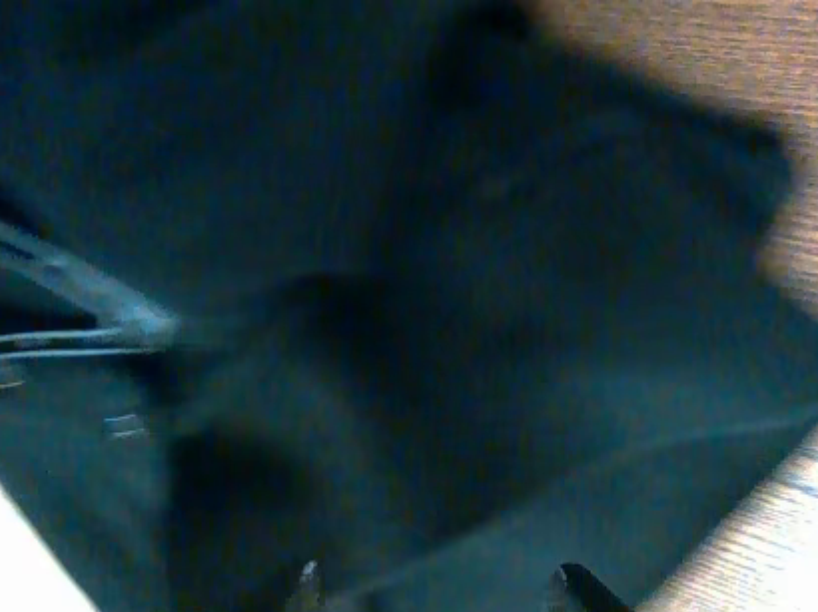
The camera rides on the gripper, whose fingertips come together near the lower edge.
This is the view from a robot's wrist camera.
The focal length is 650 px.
Which direction, left or right, aligns the end effector with the black garment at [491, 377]?
Answer:
right
how far ahead of the gripper tips is the black garment along its axis
Answer:
9.1 centimetres
